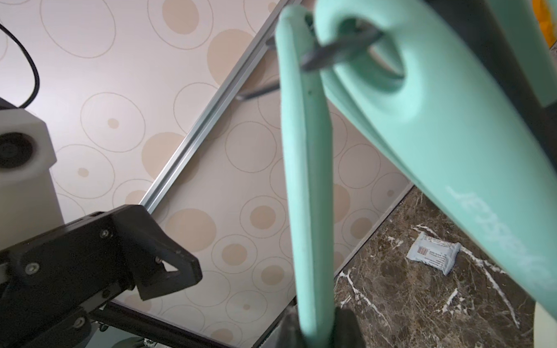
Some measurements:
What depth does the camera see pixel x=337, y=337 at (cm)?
7.9 cm

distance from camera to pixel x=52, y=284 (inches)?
7.8 in

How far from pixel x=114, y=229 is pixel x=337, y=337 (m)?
0.196 m

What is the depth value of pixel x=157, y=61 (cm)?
52.7 cm

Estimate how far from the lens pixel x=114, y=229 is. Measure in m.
0.222 m

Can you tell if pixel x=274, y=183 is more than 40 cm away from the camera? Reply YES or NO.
YES

